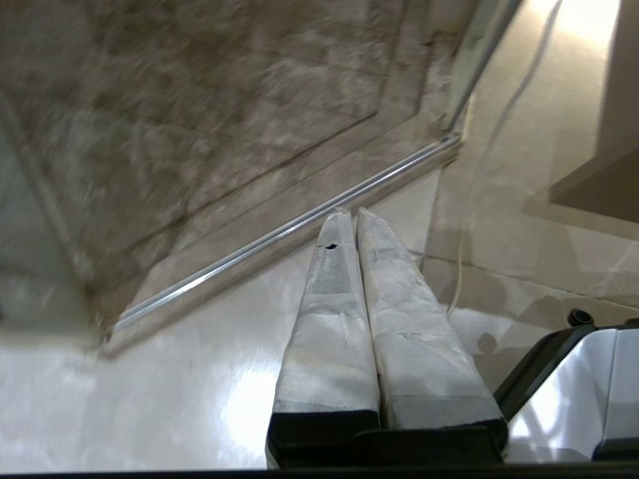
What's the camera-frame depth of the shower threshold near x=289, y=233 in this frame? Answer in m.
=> Depth: 0.570 meters.
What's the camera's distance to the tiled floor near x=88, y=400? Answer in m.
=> Its depth is about 0.553 meters.
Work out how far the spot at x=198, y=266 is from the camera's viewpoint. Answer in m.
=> The camera is 0.566 meters from the spot at x=198, y=266.
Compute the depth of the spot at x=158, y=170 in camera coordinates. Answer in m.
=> 0.614 meters.
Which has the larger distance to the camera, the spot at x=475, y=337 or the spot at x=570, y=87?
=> The spot at x=570, y=87, I'd say.
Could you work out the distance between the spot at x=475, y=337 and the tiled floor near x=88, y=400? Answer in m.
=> Around 0.511 meters, point to point.
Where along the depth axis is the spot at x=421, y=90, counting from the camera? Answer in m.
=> Around 0.634 meters.
